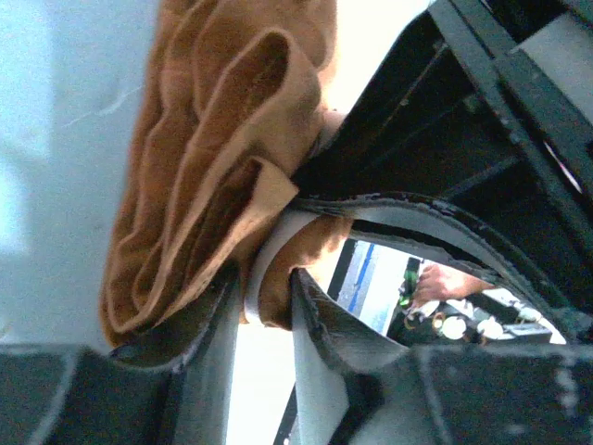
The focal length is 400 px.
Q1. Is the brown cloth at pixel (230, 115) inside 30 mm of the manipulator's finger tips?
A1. Nope

